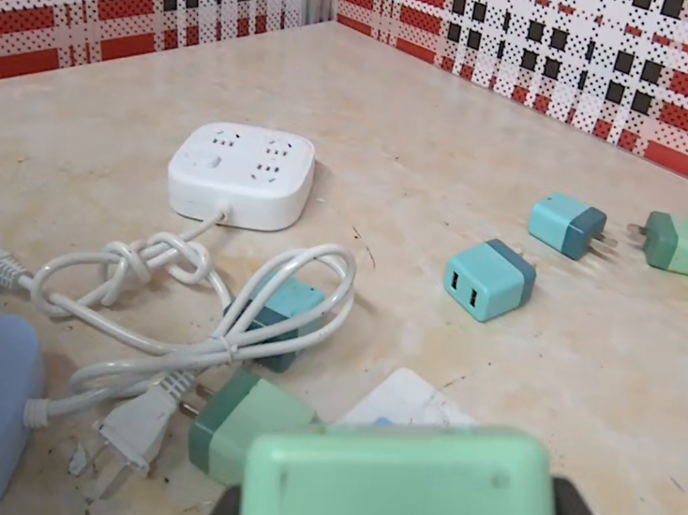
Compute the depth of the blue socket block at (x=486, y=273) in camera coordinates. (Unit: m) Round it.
0.40
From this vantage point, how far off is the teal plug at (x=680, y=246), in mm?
461
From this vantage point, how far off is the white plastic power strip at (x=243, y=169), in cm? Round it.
46
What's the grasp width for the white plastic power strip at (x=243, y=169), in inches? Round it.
4
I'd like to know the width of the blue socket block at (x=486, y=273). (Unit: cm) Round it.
5
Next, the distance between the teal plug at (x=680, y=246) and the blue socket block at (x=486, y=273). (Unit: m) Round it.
0.16
